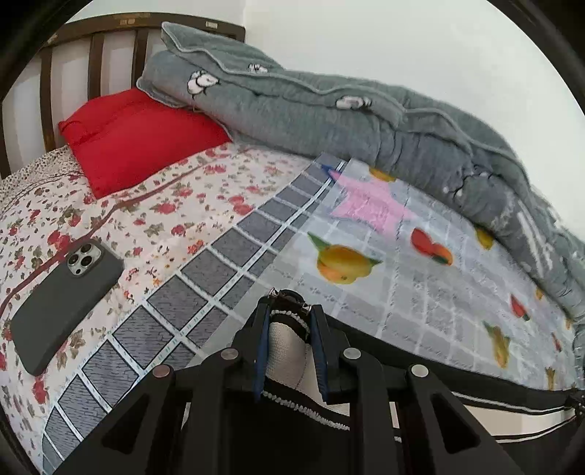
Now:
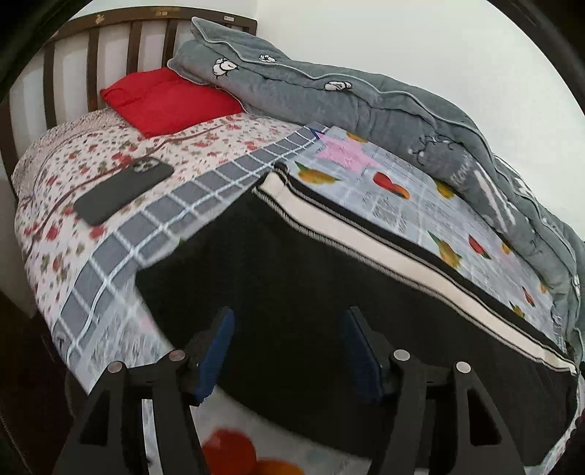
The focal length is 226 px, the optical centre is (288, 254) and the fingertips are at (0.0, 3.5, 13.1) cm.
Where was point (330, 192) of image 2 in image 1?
[370, 297]
